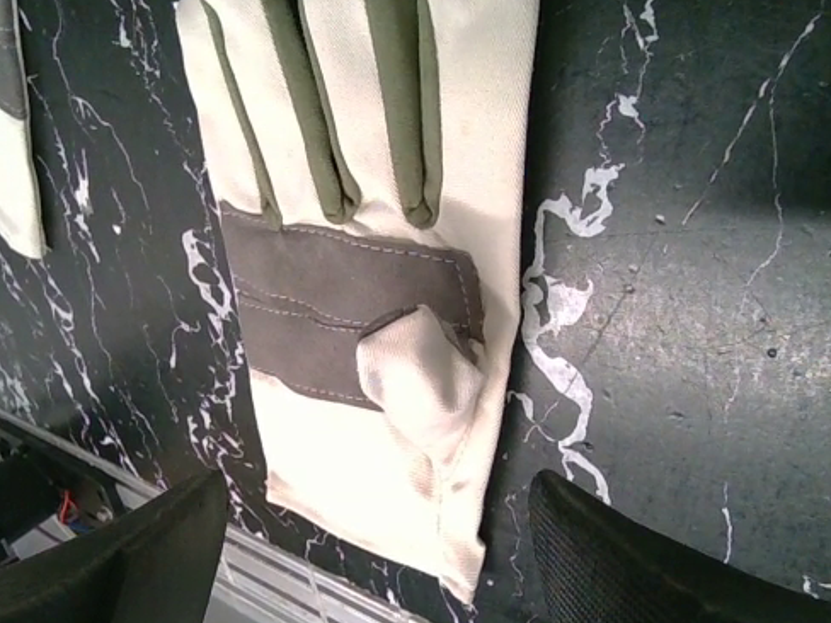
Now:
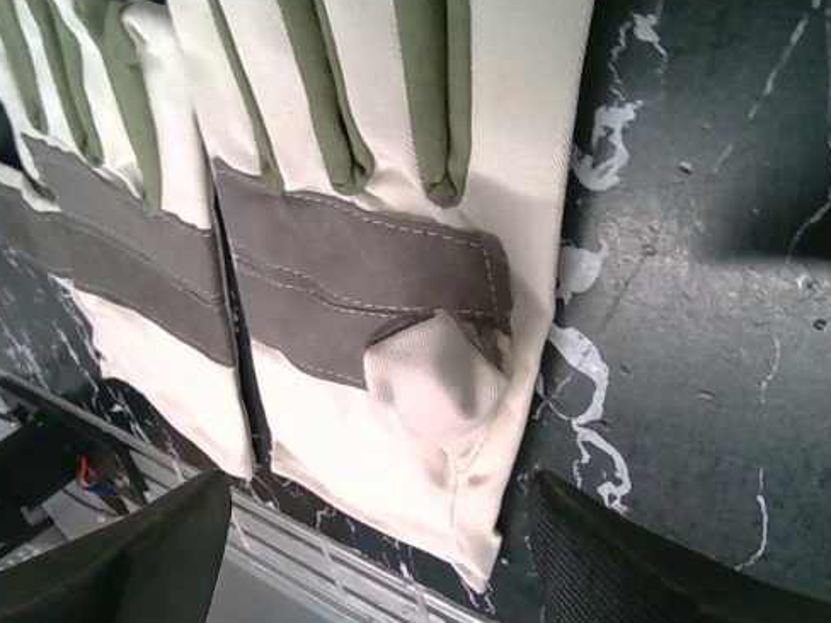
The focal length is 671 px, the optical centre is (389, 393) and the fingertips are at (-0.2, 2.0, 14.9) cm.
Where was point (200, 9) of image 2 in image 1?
[213, 74]
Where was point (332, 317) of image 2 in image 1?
[325, 337]
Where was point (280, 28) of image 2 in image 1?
[281, 83]
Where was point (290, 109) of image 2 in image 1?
[289, 152]
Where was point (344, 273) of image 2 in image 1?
[336, 295]
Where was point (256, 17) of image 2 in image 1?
[261, 76]
